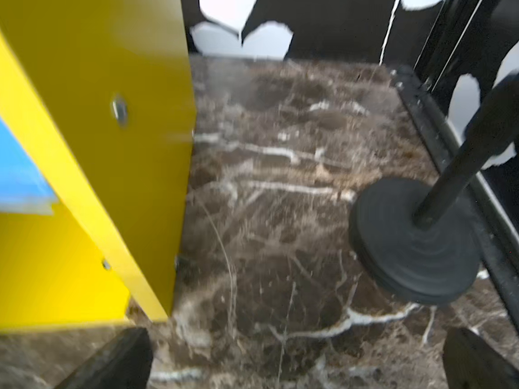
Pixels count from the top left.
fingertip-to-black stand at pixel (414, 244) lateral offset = Right by 9.5 cm.
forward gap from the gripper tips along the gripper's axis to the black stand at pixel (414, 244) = 12.7 cm.
